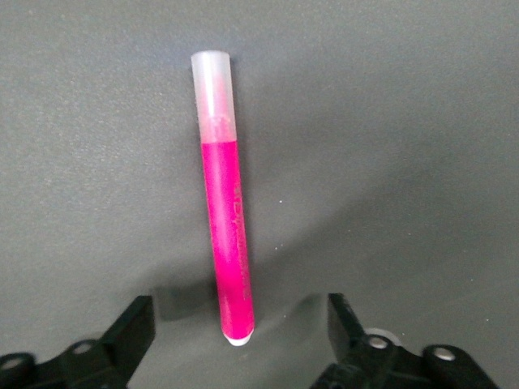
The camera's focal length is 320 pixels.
Is the marker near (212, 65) within a radius of 8.5 inches around the gripper fingertips? Yes.
